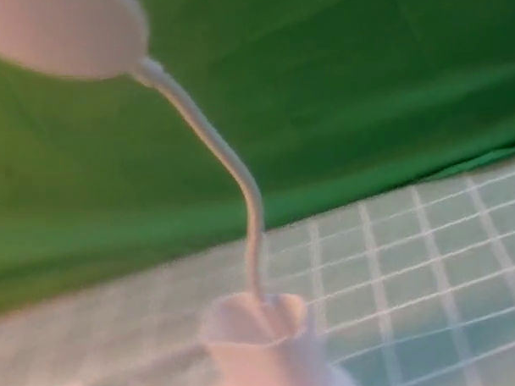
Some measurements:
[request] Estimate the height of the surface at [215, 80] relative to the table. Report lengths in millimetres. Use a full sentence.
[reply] Relative to the table, the height of the surface at [215, 80] is 146 millimetres.
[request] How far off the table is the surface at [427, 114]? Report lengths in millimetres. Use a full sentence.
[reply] Relative to the table, the height of the surface at [427, 114] is 54 millimetres.
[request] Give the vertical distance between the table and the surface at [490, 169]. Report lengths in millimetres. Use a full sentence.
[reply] Relative to the table, the height of the surface at [490, 169] is 0 millimetres.
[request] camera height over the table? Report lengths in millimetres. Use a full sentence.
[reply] The camera is 372 millimetres above the table.
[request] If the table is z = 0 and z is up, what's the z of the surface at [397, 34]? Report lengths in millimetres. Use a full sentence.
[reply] Measured up from the table, the surface at [397, 34] is at 132 millimetres.
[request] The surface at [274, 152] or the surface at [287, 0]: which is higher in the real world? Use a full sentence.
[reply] The one that's higher is the surface at [287, 0].
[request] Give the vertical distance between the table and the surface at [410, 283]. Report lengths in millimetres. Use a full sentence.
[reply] Measured up from the table, the surface at [410, 283] is at 0 millimetres.
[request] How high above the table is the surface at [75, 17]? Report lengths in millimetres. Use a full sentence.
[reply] Relative to the table, the height of the surface at [75, 17] is 301 millimetres.
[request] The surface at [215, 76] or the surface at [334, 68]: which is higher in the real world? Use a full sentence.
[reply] The one that's higher is the surface at [215, 76].
